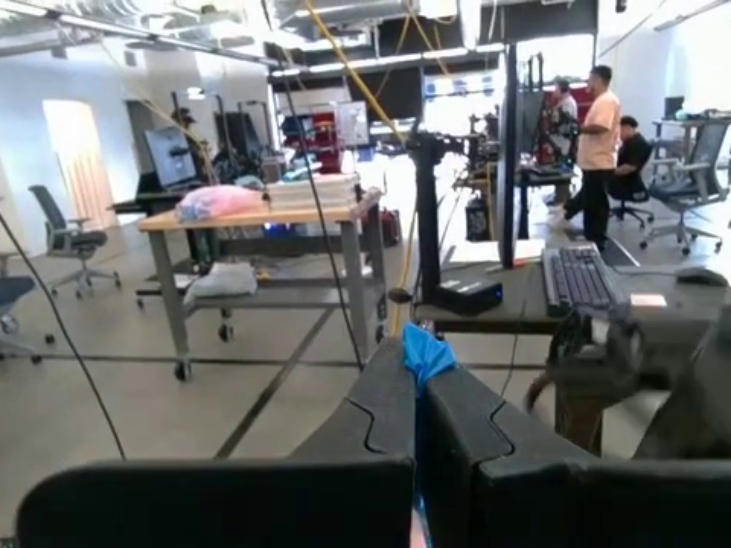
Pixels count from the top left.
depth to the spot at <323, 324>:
369 cm
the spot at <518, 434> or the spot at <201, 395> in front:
The spot at <518, 434>
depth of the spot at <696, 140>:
382 cm
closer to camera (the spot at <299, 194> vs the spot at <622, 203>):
The spot at <299, 194>
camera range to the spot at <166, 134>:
364 cm
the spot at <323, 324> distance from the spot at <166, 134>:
182 cm
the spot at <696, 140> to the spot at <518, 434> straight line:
469 cm
